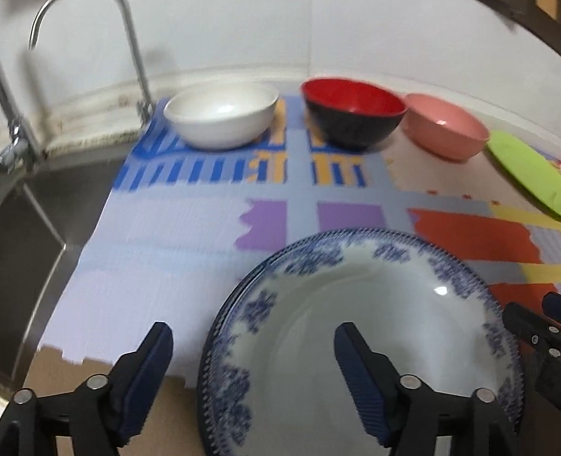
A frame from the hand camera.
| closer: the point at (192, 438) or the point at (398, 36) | the point at (192, 438) |
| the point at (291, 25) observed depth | 32.4 centimeters |
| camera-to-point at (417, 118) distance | 29.1 centimeters |
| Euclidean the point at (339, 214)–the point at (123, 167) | 24.3 centimeters |
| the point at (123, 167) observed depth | 28.4 centimeters |
